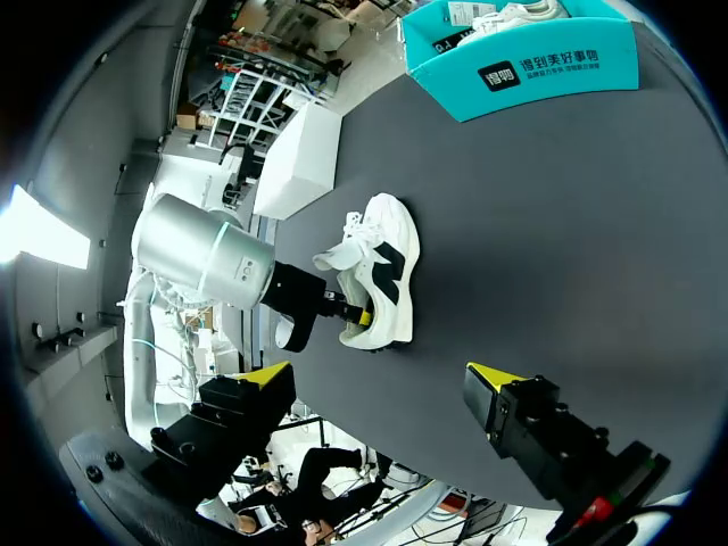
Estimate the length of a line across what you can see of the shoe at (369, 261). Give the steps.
True size: about 24.4 cm
Edge pixels: (354, 213), (396, 340)
Size in the image = sqrt((396 - 354)^2 + (340 - 213)^2) = 134 px
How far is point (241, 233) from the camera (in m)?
0.254
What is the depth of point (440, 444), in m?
0.347
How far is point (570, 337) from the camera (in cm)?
23.2
